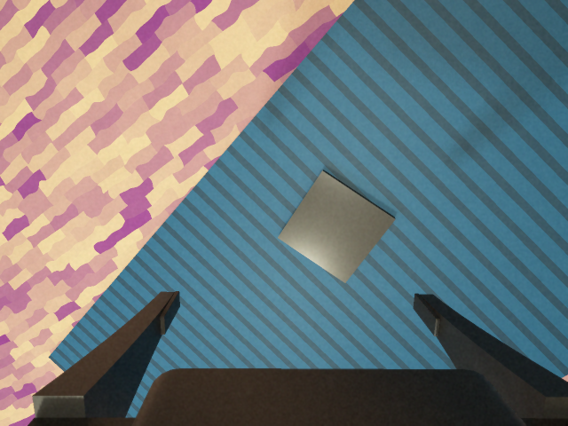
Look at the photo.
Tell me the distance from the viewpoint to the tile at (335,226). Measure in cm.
Approximately 23.9 cm.
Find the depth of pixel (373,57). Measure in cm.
Approximately 21.4 cm.
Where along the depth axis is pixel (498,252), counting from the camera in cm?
Approximately 22.8 cm.
